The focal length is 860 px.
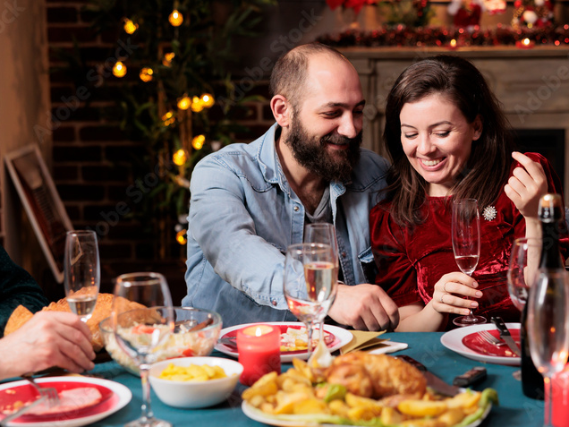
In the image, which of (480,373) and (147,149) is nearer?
(480,373)

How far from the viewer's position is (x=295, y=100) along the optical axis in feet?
7.71

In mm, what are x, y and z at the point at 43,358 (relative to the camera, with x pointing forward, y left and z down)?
(1393, 388, 234)

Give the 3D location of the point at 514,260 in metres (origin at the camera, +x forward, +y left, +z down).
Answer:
(1.42, -0.39, 0.08)

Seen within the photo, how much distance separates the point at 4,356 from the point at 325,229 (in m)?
0.57

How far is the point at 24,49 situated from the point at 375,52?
5.72 ft

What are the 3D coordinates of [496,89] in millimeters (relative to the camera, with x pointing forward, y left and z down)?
(4441, -1101, -647)

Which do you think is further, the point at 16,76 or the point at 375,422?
the point at 16,76

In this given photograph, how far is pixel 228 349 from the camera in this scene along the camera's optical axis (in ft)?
5.15

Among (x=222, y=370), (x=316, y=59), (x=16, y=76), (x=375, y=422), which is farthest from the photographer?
(x=16, y=76)

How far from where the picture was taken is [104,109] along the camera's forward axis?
442 centimetres

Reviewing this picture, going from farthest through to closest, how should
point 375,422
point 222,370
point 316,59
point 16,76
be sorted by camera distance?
point 16,76 > point 316,59 > point 222,370 > point 375,422

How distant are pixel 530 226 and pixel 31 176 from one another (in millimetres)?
2804

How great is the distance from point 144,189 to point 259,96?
2.59 feet

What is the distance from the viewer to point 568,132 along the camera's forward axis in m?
4.44

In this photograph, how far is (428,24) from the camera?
4.60 metres

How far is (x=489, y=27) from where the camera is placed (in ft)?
15.2

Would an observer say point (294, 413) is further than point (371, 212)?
No

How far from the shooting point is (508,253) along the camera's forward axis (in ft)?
7.32

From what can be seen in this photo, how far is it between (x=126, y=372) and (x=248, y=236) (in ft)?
1.93

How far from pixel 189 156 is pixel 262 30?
88 centimetres

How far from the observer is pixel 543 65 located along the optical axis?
4415 millimetres

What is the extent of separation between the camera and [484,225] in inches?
90.1
